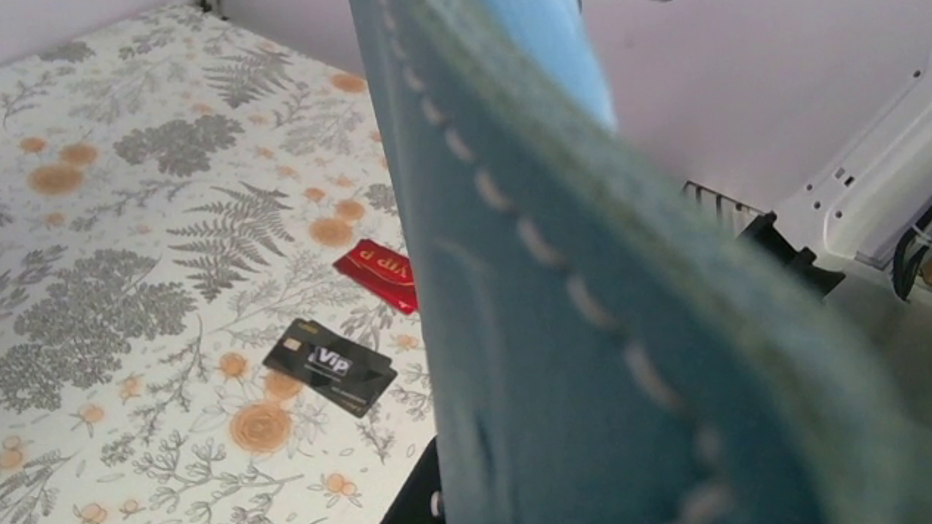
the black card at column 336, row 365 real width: 4.8 centimeters
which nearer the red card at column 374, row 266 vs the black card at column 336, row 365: The black card
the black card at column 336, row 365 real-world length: 9.0 centimeters
